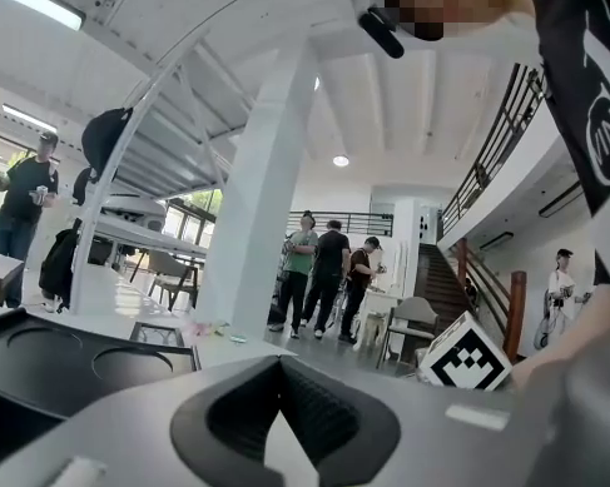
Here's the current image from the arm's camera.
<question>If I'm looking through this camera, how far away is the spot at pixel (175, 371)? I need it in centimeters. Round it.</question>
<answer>I'd estimate 15cm.</answer>
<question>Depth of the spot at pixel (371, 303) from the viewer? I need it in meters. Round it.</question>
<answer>Somewhere near 2.23m.</answer>
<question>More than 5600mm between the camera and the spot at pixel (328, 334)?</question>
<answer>No</answer>
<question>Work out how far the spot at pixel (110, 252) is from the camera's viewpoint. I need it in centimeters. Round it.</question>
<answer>I'd say 161cm.</answer>
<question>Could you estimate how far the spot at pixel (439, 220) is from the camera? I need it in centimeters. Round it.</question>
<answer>It's roughly 574cm from the lens.</answer>
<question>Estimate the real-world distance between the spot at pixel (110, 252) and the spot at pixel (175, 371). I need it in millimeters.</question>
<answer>Around 2656mm.</answer>
